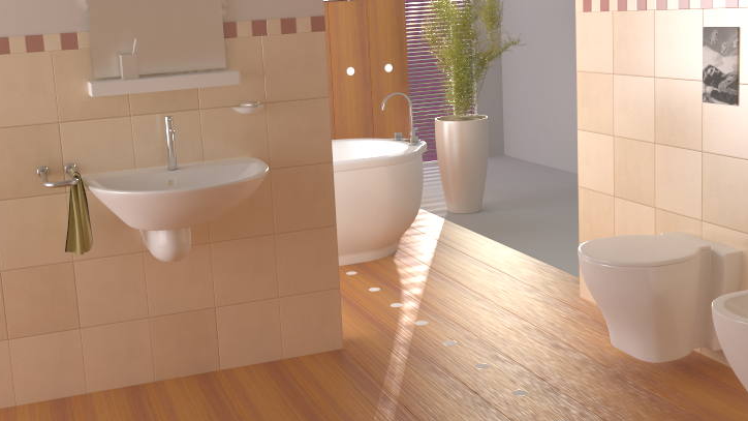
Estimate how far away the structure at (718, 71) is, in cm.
331.8
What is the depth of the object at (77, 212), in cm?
330.9
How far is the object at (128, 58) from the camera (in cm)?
338.5
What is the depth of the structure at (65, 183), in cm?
327.8
